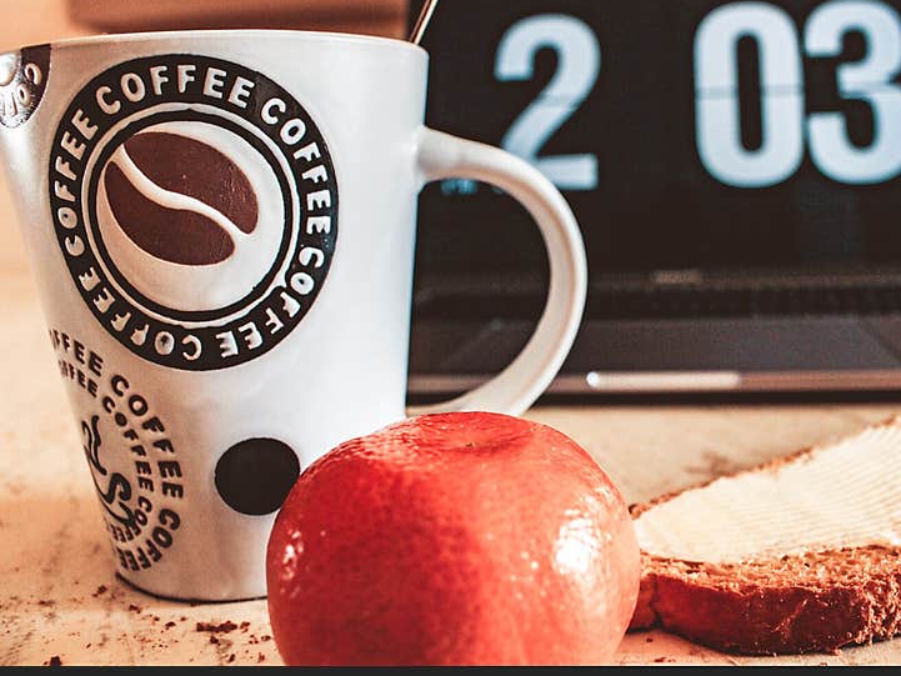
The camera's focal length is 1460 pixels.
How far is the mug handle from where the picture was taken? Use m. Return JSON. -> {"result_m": 0.286}
